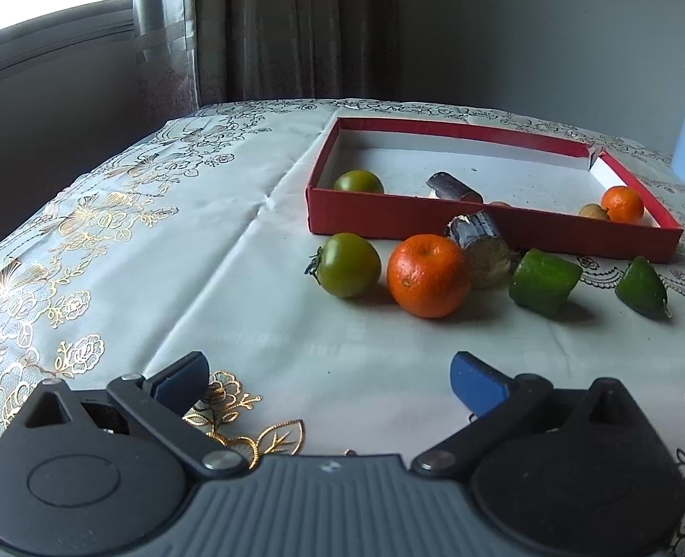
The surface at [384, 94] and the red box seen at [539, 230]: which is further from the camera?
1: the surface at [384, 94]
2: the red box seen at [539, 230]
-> 1: the surface at [384, 94]
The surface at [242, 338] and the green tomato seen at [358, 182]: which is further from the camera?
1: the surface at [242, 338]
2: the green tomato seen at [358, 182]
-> 2: the green tomato seen at [358, 182]
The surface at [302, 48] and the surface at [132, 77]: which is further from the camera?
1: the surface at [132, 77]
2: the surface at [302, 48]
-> 2: the surface at [302, 48]
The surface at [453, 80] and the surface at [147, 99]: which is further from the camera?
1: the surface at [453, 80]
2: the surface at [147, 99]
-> 1: the surface at [453, 80]
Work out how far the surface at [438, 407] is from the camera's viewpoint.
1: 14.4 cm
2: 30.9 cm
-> 1: 14.4 cm
